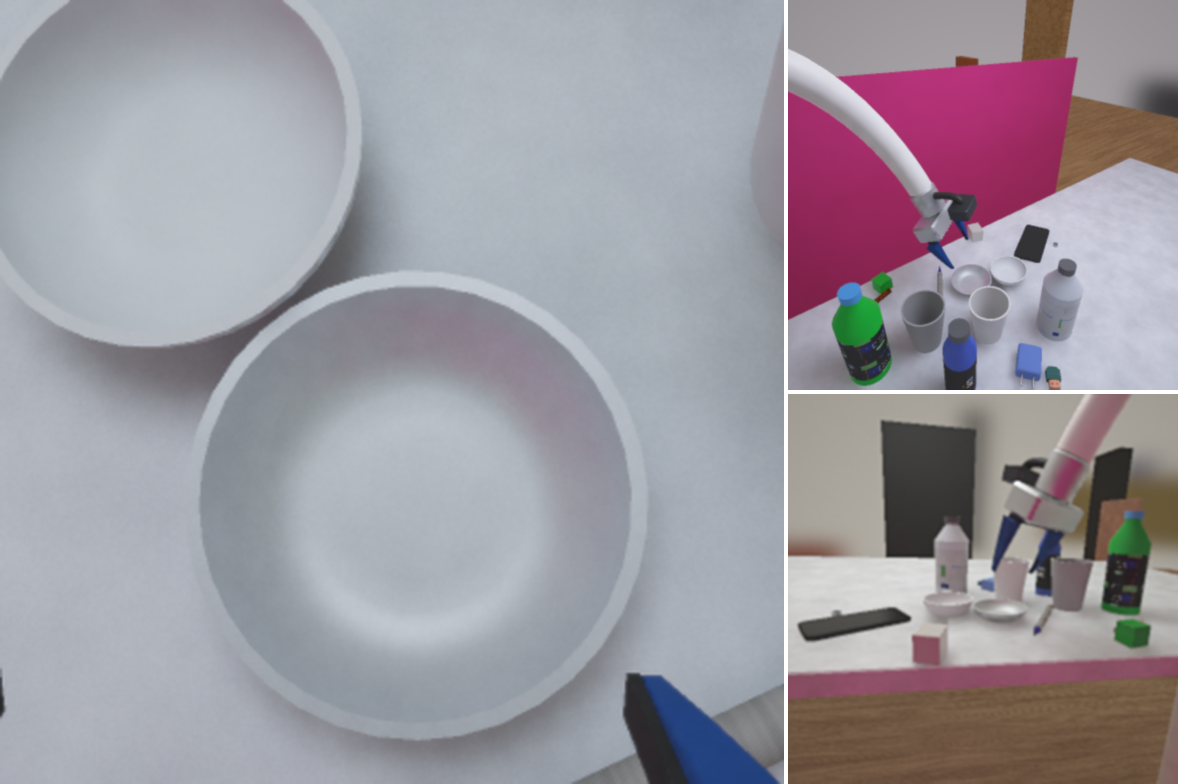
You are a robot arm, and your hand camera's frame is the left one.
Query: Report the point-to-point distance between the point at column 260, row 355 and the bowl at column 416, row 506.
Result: 45mm.
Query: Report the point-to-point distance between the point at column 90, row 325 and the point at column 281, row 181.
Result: 55mm.
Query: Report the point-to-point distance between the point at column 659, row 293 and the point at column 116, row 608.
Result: 136mm.
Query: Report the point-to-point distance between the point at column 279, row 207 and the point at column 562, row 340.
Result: 72mm.
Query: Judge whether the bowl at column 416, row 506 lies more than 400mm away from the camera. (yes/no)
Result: No.
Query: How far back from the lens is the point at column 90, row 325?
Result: 191mm.
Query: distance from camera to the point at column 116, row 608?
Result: 209mm.
